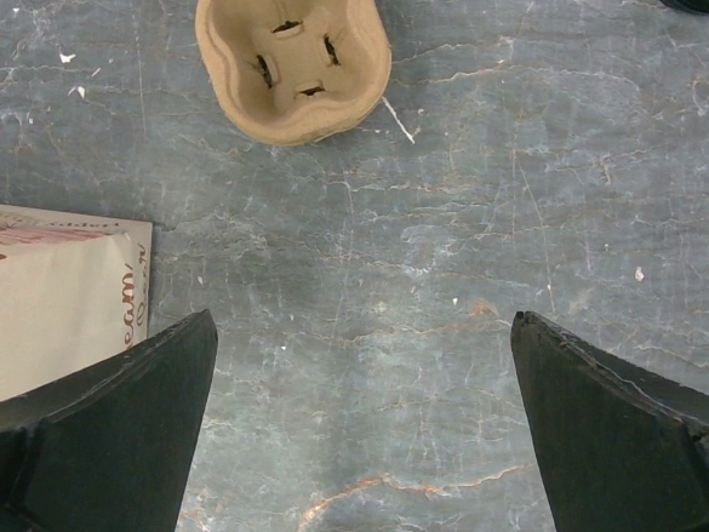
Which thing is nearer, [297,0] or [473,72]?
[297,0]

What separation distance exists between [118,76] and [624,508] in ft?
1.315

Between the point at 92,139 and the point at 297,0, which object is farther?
the point at 92,139

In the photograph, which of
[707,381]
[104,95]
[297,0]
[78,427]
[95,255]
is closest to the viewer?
[78,427]

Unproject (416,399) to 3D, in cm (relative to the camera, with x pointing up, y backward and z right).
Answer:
(-10.2, -40.1, 4.8)

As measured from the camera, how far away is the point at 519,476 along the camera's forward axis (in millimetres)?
409

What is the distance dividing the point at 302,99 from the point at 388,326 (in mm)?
174

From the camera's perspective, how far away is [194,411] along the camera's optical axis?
0.436ft

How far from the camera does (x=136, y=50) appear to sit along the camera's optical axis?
1.227 feet

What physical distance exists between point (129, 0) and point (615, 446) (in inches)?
16.19

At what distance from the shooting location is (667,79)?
38.0 cm

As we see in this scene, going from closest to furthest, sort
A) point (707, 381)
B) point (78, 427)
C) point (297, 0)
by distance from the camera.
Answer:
1. point (78, 427)
2. point (297, 0)
3. point (707, 381)

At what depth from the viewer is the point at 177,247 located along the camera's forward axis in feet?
1.274

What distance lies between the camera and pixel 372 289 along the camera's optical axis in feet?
1.288

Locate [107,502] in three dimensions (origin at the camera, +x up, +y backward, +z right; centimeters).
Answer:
(-4.0, -8.9, -4.2)

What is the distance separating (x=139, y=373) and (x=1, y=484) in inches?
1.46

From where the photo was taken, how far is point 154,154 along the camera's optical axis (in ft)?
1.251

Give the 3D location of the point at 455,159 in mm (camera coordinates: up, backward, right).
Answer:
(79, -384, 75)

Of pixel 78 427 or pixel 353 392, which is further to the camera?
pixel 353 392

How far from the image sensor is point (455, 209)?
38.8 cm

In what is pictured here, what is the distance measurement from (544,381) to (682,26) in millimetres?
383

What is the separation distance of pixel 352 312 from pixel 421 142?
13.5 cm

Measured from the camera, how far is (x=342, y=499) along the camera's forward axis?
408 mm
